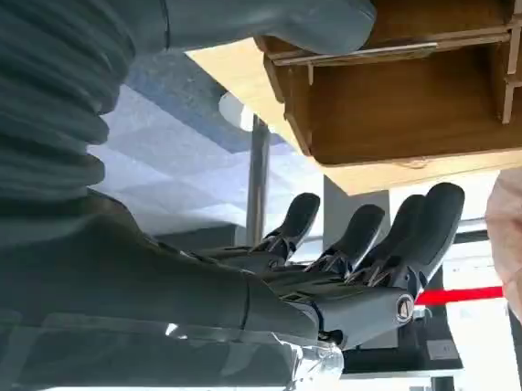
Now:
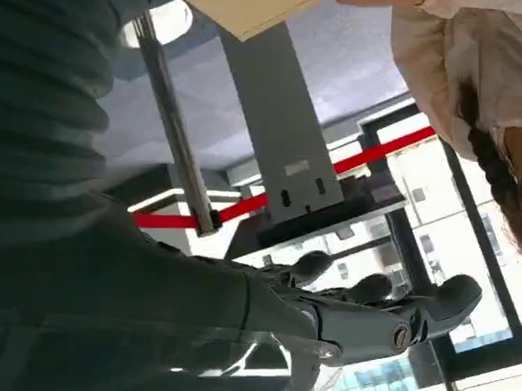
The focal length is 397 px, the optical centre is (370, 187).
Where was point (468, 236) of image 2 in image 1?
[512, 388]
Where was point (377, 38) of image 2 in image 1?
hidden
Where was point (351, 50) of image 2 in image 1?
hidden
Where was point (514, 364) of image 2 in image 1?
out of view
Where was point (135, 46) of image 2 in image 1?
[248, 129]
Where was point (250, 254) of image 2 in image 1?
hidden
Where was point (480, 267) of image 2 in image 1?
out of view
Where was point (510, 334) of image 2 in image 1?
out of view
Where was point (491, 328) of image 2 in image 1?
out of view
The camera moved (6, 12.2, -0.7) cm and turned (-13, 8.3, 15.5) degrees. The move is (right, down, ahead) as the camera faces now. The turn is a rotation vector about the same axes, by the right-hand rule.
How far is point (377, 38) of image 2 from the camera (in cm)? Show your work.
Same point in image 1: hidden, so can't triangulate
Depth ≈ 229.2 cm
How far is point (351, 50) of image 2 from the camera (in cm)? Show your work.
Same point in image 1: hidden, so can't triangulate
Depth ≈ 232.3 cm
